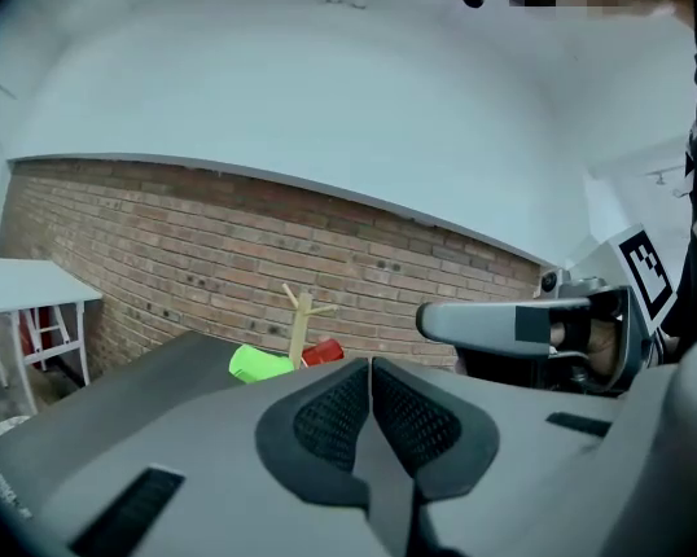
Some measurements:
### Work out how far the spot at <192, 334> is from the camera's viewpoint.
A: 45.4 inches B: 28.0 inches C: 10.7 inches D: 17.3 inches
B

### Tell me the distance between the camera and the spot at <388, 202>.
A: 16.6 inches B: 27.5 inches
B

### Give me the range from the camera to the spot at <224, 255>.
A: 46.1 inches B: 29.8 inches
B

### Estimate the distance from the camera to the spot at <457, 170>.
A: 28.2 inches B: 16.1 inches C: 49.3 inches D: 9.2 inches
A

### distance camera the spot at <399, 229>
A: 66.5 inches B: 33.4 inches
B

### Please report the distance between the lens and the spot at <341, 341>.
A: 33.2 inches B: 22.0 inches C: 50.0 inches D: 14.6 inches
A

